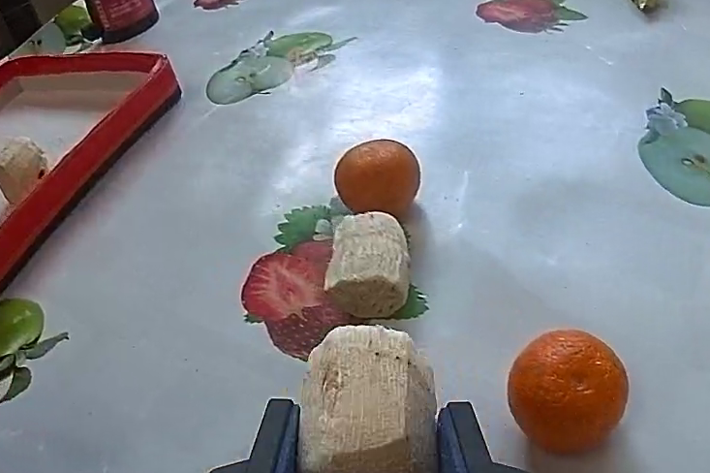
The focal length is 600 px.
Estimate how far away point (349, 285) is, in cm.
20.3
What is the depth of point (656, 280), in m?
0.208
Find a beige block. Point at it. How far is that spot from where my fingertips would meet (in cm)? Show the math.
Where the fingertips would meet: pixel (370, 428), depth ~ 12.9 cm
Beige block: pixel (372, 422), depth ~ 10.8 cm
Forward = object depth - fingertip depth = 10.8 - 12.9 = -2.1 cm
Right of the fingertips ~ 0.0 cm
Down from the fingertips ~ -0.7 cm
Straight-line distance = sqrt(forward**2 + right**2 + down**2) = sqrt((-2.1)**2 + 0.0**2 + (-0.7)**2) = 2.2 cm
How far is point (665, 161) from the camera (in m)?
0.250
